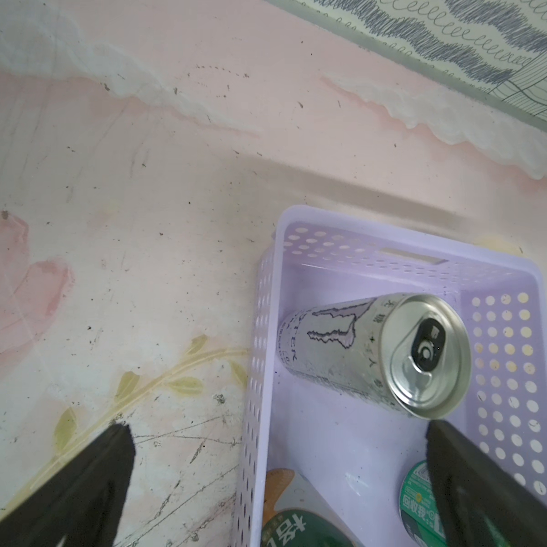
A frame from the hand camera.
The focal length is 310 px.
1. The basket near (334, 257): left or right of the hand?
Right
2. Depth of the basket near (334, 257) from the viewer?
Around 276 mm
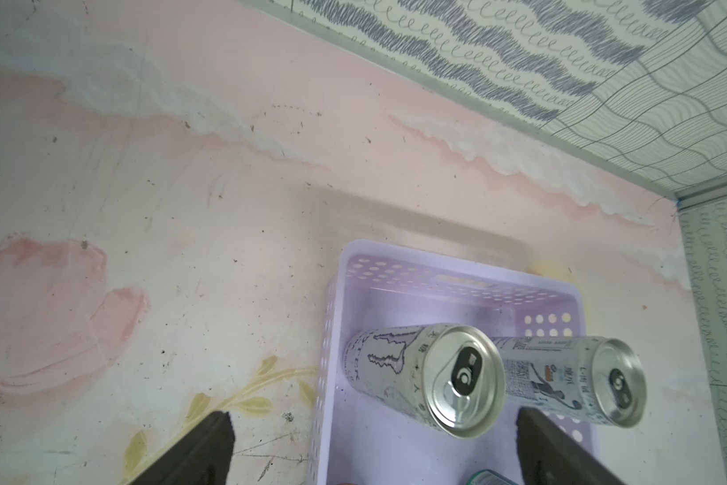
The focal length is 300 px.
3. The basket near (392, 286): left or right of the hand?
Right
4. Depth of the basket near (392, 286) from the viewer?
Around 308 mm
